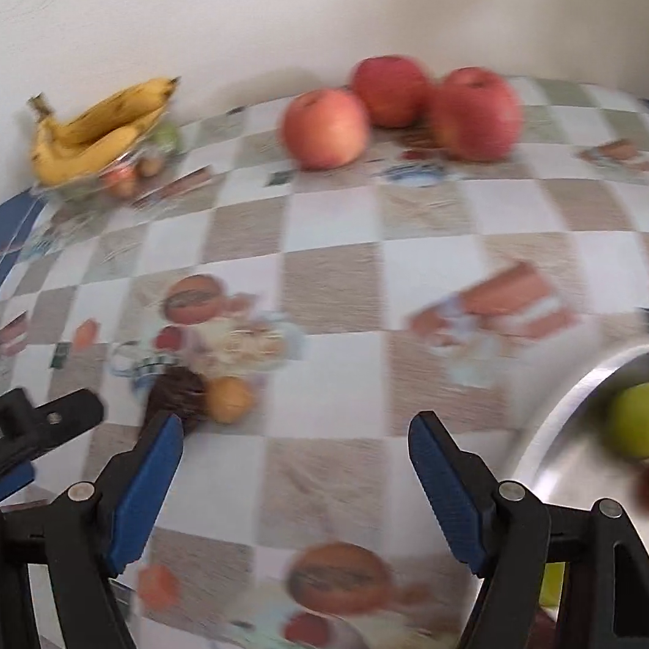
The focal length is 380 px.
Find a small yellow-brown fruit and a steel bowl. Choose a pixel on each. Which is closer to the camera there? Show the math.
Small yellow-brown fruit: at (228, 399), depth ~ 19.7 cm
Steel bowl: at (557, 448), depth ~ 14.0 cm
Comparison: 14.0 < 19.7
Answer: steel bowl
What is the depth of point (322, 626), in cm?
13.9
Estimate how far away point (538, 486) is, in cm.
13.8
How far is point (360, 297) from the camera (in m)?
0.225
